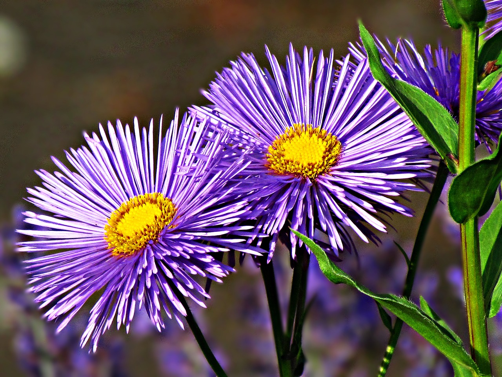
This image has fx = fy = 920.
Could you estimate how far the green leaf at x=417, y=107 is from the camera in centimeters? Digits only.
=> 16
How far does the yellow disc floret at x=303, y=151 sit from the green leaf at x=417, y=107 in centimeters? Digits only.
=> 3
